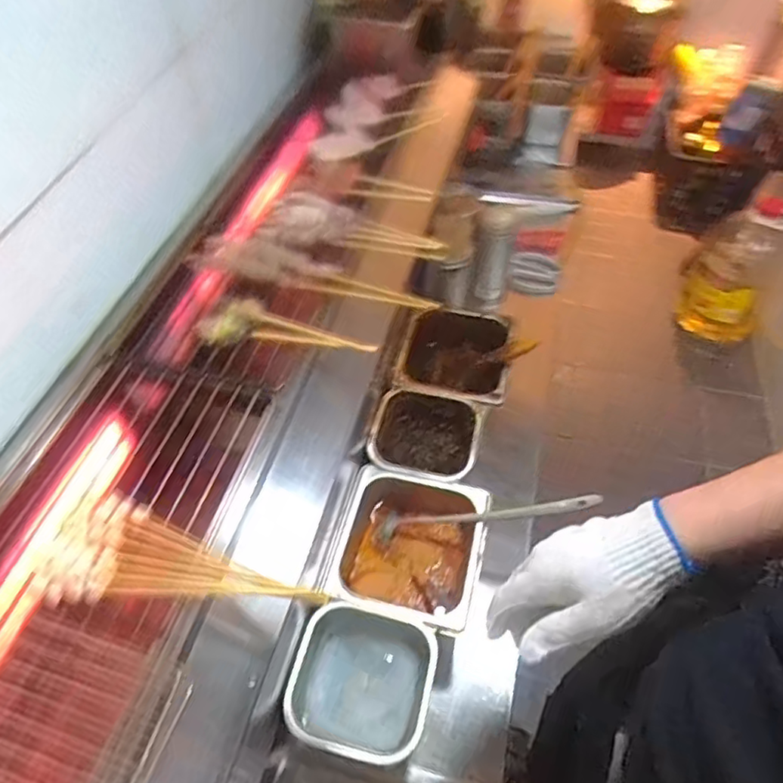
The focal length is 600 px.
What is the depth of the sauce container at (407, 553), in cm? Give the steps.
Opposite edges: (337, 527), (481, 567)
True size: about 17.5 cm
Size in the image = sqrt((481 - 337)^2 + (567 - 527)^2) = 149 px
Distance from the camera = focal length * true size / size in the image = 600 * 17.5 / 149 = 70.5 cm
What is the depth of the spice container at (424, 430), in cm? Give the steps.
Opposite edges: (371, 425), (478, 445)
True size: about 14.3 cm
Size in the image = sqrt((478 - 371)^2 + (445 - 425)^2) = 109 px
Distance from the camera = focal length * true size / size in the image = 600 * 14.3 / 109 = 78.7 cm
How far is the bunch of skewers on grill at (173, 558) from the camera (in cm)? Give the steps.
Opposite edges: (43, 597), (329, 595)
True size: about 23.2 cm
Size in the image = sqrt((329 - 43)^2 + (597 - 595)^2) = 286 px
Distance from the camera = focal length * true size / size in the image = 600 * 23.2 / 286 = 48.7 cm
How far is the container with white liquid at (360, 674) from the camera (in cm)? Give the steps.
Opposite edges: (386, 614), (338, 757)
True size: about 15.4 cm
Size in the image = sqrt((386 - 338)^2 + (757 - 614)^2) = 151 px
Distance from the camera = focal length * true size / size in the image = 600 * 15.4 / 151 = 61.2 cm
